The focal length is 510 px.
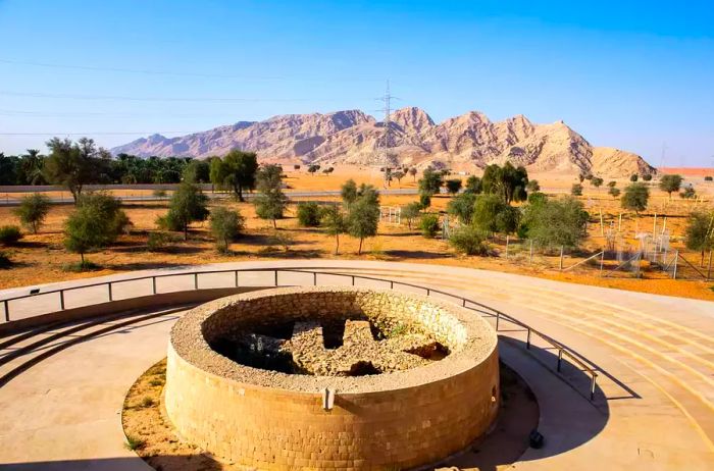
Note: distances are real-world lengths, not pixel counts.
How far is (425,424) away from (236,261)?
761 inches

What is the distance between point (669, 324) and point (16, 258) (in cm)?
3109

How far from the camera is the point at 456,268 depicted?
27.0 metres

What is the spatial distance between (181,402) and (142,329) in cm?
744

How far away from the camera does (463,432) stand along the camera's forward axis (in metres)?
11.4

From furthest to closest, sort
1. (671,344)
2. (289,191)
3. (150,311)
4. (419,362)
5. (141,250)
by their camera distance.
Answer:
1. (289,191)
2. (141,250)
3. (150,311)
4. (671,344)
5. (419,362)

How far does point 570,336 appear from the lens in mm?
17984

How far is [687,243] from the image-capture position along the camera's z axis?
98.5 ft

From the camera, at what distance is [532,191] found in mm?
74812

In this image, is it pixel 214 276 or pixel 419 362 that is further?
pixel 214 276

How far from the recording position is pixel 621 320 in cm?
1906

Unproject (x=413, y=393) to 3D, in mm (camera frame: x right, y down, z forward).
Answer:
(1160, 3230, 10375)

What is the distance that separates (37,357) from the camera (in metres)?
15.2

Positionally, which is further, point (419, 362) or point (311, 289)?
point (311, 289)

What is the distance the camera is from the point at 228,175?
188 ft

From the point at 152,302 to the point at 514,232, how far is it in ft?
92.2

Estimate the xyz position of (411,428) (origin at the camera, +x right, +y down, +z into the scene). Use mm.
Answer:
(1128, 3995, 10461)

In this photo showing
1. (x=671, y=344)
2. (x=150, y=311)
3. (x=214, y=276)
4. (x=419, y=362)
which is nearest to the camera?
(x=419, y=362)

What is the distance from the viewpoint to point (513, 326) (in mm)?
18906

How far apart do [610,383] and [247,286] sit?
14381mm

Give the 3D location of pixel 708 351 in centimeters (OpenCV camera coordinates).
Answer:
(1113, 367, 1603)

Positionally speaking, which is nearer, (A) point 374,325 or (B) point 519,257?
(A) point 374,325

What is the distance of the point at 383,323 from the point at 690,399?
30.5 feet
